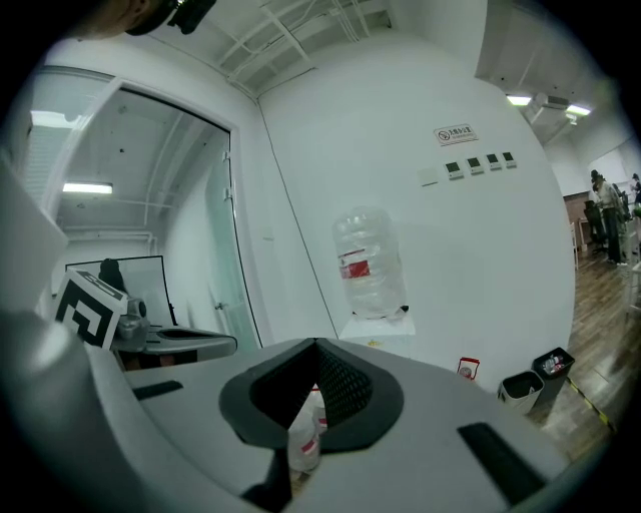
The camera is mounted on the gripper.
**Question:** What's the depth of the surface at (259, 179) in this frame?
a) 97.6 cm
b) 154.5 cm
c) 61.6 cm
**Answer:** a

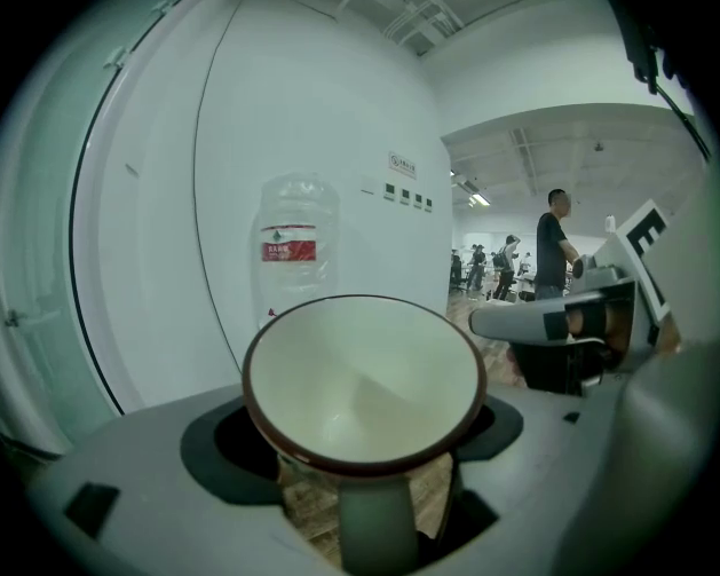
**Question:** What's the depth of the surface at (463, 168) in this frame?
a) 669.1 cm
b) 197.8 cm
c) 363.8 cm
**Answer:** c

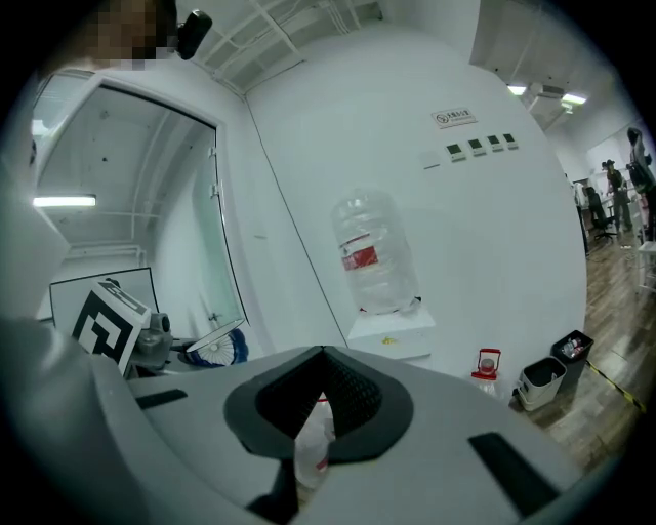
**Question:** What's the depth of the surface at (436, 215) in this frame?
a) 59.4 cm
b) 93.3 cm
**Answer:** a

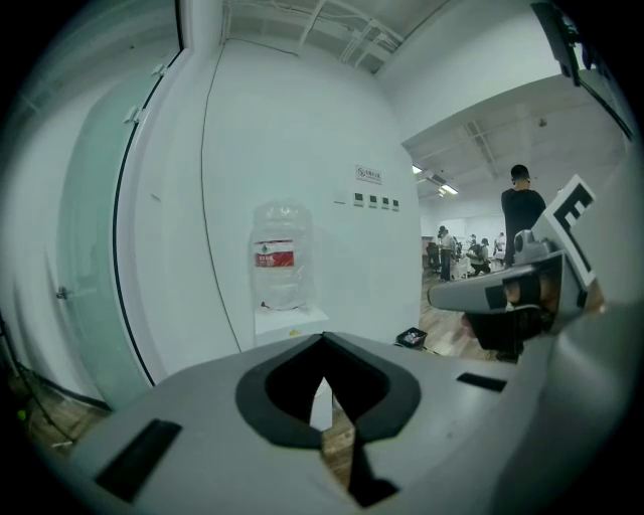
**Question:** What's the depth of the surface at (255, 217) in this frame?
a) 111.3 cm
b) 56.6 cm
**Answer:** b

